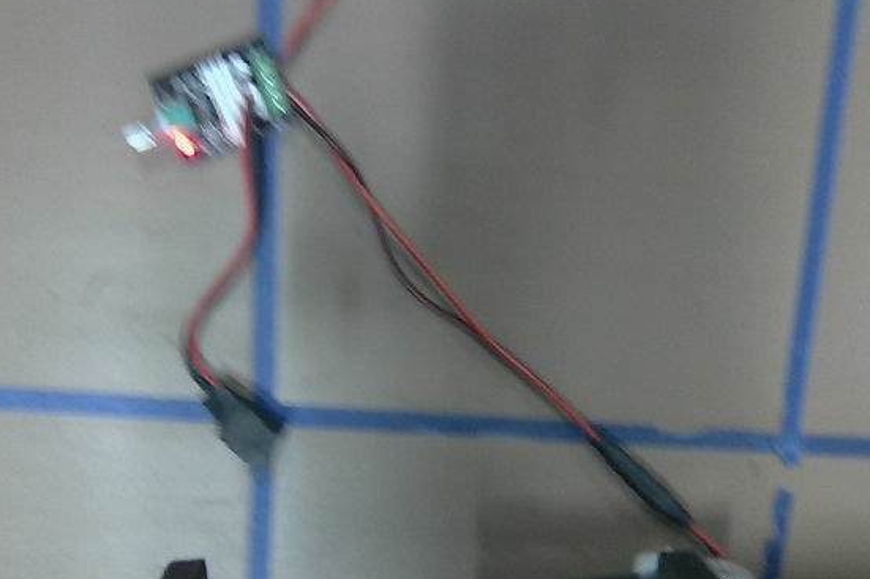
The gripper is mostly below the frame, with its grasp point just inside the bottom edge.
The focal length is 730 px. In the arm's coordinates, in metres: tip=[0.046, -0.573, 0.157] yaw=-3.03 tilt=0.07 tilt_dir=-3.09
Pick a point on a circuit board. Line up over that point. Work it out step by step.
Circuit board: at (213, 103)
Spot straight below the gripper: (373, 398)
Error right in the image ≈ -0.062 m
Error up in the image ≈ 0.126 m
Image right, in the arm's axes = (cos(yaw), sin(yaw)) = (cos(-3.03), sin(-3.03)) = (-0.994, -0.111)
Image up, in the arm's axes = (-sin(yaw), cos(yaw)) = (0.111, -0.994)
Move = error right × image right + error up × image up = -0.062 × (-0.994, -0.111) + 0.126 × (0.111, -0.994) = (0.076, -0.118) m
Target = tip + move = (0.046, -0.573) + (0.076, -0.118) = (0.122, -0.691) m
Distance to move = √(0.076² + (-0.118)²) = 0.140 m
Lined up before the move (within 0.02 m)? 0.140 ≥ 0.02, so no
